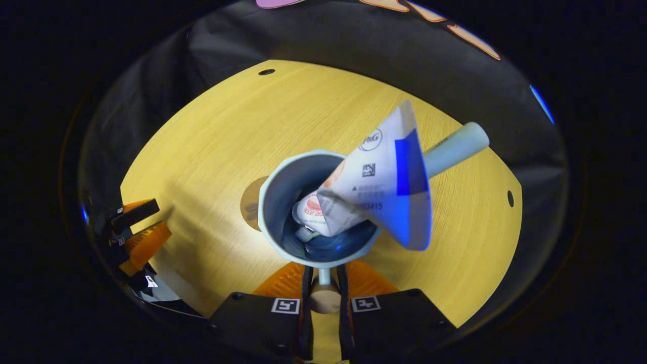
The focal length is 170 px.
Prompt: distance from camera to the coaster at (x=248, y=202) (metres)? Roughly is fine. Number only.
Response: 0.18

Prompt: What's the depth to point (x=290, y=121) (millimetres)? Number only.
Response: 245

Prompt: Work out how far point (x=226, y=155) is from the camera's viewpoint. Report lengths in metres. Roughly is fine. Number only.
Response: 0.22

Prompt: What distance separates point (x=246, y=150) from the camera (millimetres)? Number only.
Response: 222

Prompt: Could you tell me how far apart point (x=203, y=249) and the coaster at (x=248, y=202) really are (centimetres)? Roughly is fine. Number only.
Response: 11

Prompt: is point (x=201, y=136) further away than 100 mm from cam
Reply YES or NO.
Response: YES

